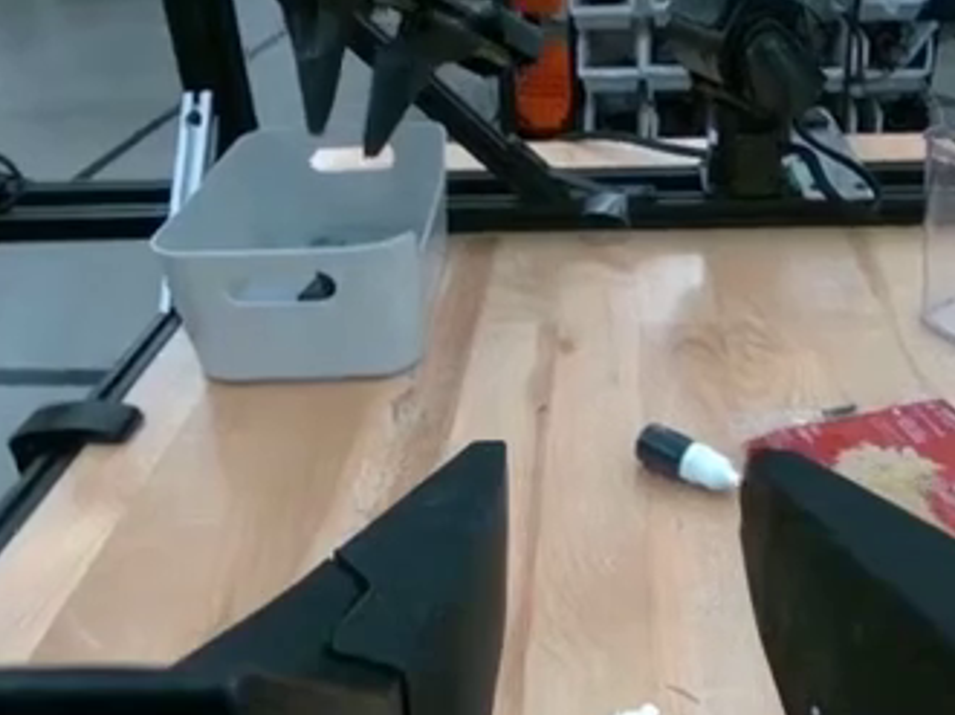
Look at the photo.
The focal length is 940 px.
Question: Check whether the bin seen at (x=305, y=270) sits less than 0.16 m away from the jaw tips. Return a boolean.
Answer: False

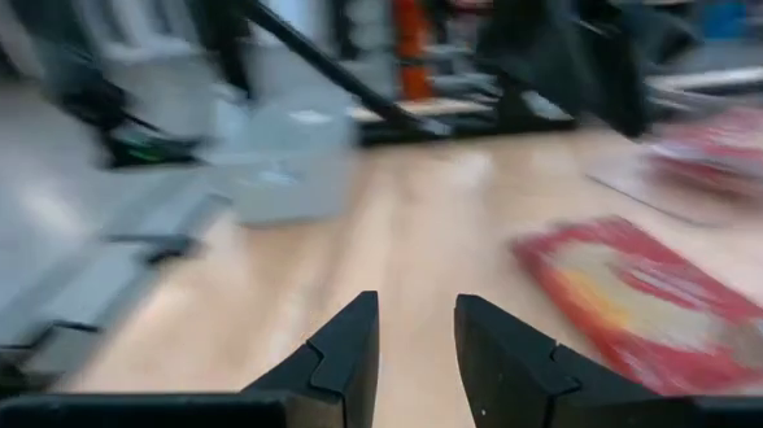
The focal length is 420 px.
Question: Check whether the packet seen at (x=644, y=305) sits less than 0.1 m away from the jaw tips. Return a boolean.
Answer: False

